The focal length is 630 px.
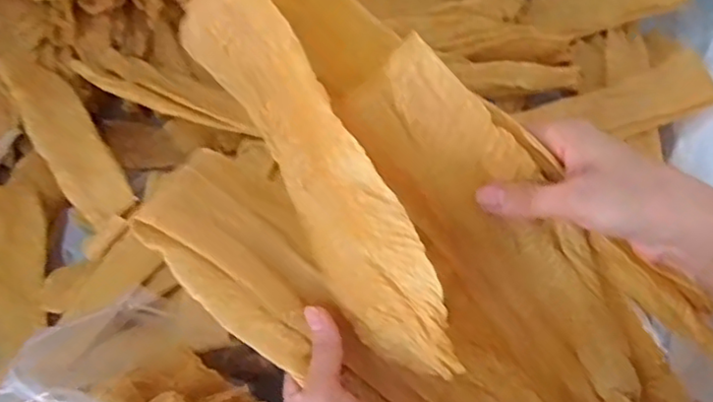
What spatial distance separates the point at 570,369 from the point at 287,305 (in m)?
0.188

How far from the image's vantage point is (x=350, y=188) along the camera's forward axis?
0.332 meters

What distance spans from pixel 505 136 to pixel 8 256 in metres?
0.754

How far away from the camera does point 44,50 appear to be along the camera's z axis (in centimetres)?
100.7

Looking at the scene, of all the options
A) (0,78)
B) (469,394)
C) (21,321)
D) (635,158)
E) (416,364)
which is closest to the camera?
(635,158)

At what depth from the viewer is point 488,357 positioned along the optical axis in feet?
1.330

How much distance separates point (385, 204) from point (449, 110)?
2.37 inches

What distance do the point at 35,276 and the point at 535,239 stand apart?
28.97 inches

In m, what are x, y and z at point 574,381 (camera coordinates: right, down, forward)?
(0.146, 0.120, 0.389)

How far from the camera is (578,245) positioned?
36.3 centimetres

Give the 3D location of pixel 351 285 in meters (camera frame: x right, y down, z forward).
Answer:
(-0.001, 0.049, 0.360)

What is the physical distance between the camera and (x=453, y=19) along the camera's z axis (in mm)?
916

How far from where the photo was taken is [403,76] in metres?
0.332

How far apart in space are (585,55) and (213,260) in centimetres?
71.9

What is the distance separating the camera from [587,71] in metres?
0.898

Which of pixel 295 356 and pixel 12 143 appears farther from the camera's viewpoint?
pixel 12 143

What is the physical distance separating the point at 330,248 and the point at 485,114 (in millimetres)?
113

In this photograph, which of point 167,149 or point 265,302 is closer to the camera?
point 265,302

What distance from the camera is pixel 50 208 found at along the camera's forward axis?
925 millimetres

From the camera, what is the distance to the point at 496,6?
0.925 meters

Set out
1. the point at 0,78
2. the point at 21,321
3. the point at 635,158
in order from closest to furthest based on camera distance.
the point at 635,158 < the point at 21,321 < the point at 0,78

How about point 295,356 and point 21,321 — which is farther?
point 21,321

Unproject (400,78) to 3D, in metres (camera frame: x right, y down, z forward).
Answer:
(0.025, -0.062, 0.332)
